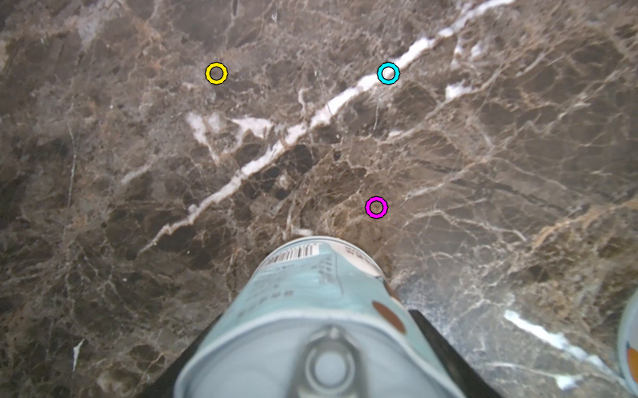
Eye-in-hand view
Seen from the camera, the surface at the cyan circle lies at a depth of 10.6 cm.
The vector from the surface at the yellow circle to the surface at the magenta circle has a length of 10.1 cm.
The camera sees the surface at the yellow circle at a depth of 11.2 cm.
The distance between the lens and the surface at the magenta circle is 10.9 cm.
